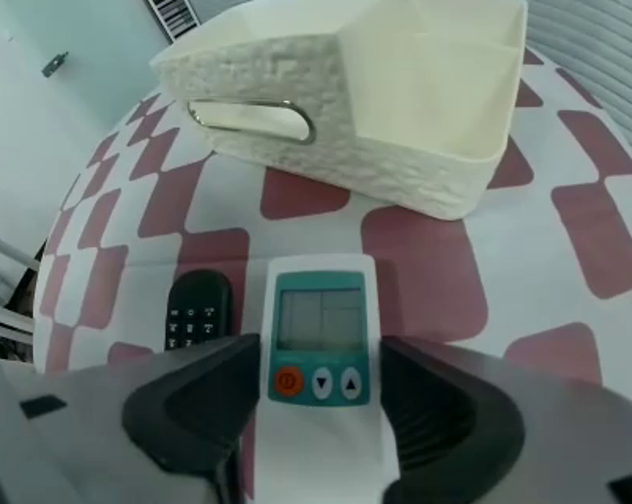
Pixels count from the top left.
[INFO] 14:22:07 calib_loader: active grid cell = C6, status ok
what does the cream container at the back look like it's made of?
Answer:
Molded plastic
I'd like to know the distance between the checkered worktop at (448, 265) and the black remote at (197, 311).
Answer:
14.7 centimeters
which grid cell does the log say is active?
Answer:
C6
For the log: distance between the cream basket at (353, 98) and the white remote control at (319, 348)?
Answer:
11.6 centimeters
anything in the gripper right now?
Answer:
A white remote with a teal panel is between the gripper's dark fingers.
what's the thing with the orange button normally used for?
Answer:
It looks like a remote control, used to operate an appliance such as an air conditioner from a distance.
